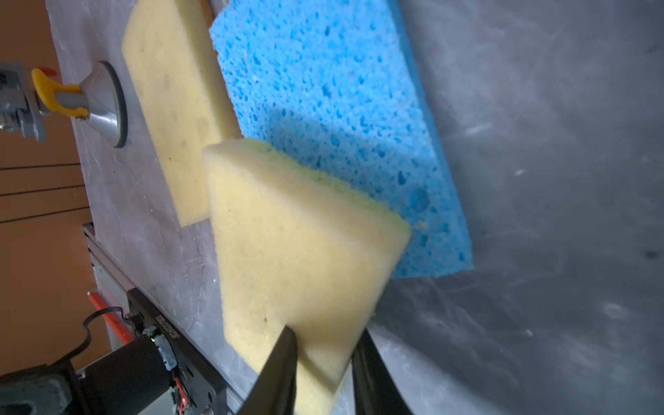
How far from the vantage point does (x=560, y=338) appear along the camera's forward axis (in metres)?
0.069

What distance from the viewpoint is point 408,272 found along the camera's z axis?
7.6 cm

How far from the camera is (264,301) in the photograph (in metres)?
0.088

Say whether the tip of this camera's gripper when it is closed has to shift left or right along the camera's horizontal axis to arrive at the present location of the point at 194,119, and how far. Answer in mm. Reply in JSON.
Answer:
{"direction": "left", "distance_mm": 64}

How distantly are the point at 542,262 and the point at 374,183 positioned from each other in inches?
2.10

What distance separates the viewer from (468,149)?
7.3cm

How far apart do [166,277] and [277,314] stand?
0.213m

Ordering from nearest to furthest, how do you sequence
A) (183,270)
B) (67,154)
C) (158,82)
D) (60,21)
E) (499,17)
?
(499,17) → (158,82) → (183,270) → (60,21) → (67,154)

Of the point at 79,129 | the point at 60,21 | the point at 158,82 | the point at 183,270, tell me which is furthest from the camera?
the point at 79,129

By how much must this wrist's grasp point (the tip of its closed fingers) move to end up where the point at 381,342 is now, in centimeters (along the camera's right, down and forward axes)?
(2.7, 0.9, 1.1)

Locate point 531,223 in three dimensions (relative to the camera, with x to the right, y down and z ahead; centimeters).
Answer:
(6.1, 0.6, 6.8)

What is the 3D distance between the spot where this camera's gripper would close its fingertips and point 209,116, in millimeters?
104

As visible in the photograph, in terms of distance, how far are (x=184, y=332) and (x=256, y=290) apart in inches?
8.38

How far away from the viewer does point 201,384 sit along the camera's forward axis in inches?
8.58

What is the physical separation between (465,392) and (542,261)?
0.185ft

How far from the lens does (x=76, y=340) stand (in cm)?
45.2

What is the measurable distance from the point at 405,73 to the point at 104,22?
0.919 ft

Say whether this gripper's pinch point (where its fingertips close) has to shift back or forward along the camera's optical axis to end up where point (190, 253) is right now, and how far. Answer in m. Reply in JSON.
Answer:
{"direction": "forward", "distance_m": 0.102}

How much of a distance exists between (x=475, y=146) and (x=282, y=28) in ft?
0.253

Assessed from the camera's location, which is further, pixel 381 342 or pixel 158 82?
pixel 158 82

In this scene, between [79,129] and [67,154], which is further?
[67,154]

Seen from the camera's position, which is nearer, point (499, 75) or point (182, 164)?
point (499, 75)

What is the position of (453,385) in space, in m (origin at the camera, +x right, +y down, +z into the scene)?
(0.050, 0.067, 0.090)

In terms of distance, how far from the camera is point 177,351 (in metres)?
0.235

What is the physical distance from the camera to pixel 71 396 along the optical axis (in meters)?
0.200

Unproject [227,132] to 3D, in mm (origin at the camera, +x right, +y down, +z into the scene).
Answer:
(-46, -30, 111)

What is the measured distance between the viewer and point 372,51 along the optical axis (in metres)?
0.069
